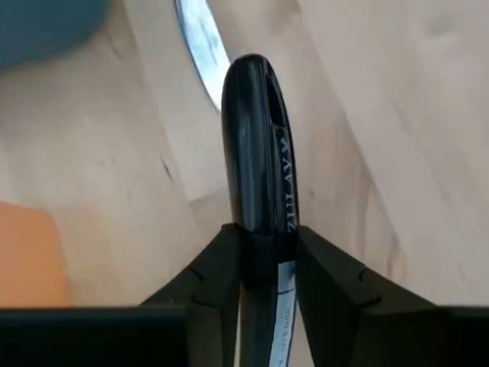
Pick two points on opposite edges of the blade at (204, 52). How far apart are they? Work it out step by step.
Real size ≈ 1.8 cm
Endpoints: (193, 57), (223, 46)
Size in pixels = √((223 − 193)² + (57 − 46)²) = 32 px
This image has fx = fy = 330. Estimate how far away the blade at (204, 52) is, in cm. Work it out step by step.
Depth = focal length × real size / size in pixels = 330 × 1.8 / 32 = 18.6 cm
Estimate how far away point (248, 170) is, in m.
0.095
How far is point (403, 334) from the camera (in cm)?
4.5
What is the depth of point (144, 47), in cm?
18.2
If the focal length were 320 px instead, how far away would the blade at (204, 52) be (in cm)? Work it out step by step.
Depth = focal length × real size / size in pixels = 320 × 1.8 / 32 = 18.0 cm
